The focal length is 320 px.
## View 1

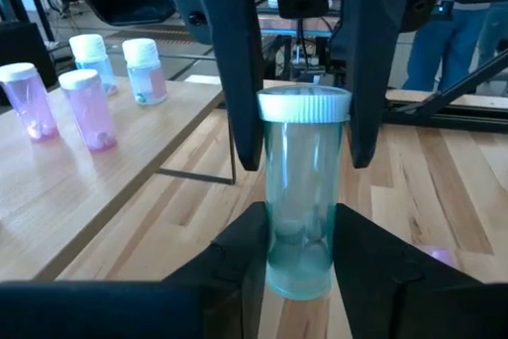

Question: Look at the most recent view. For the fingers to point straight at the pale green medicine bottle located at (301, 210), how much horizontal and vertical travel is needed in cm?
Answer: Left 0.2 centimeters, up 1.1 centimeters.

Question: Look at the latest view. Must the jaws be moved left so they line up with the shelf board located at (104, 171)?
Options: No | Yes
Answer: Yes

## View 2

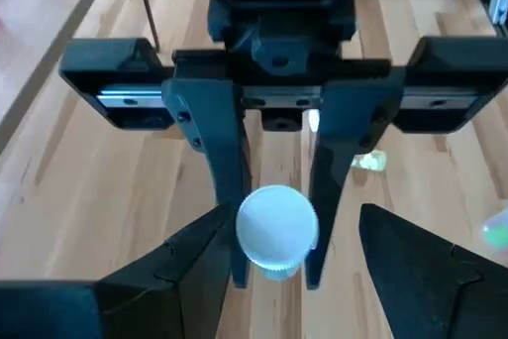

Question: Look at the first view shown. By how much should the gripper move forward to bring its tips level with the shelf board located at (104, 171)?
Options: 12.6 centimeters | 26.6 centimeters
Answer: 12.6 centimeters

